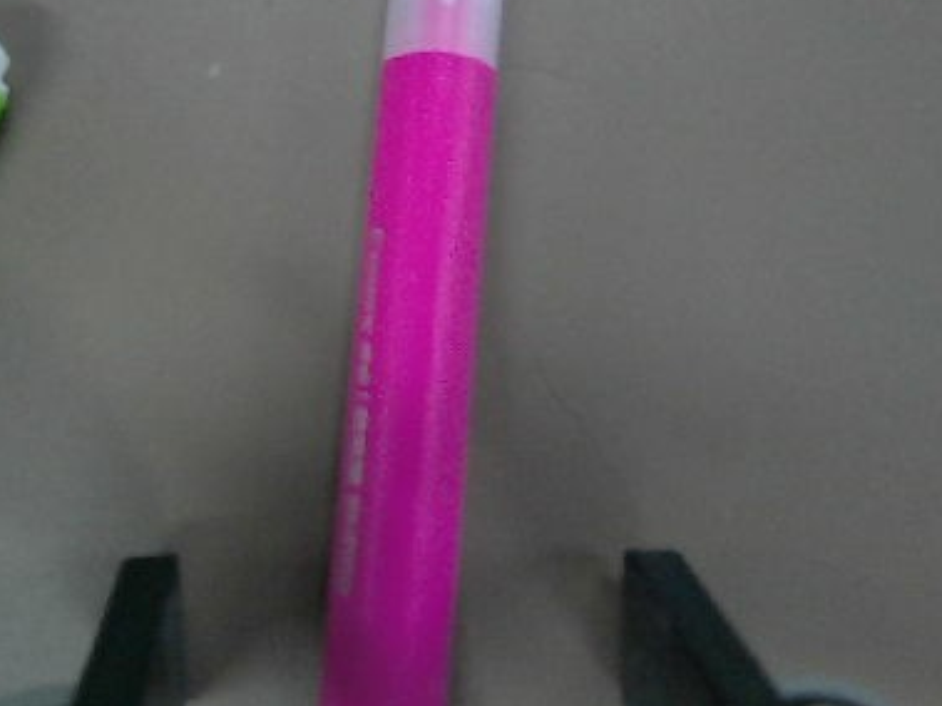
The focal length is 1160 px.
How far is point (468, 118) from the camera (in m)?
0.151
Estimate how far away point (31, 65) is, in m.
0.163
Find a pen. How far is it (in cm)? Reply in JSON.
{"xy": [403, 428], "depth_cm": 14.5}
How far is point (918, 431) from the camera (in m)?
0.156
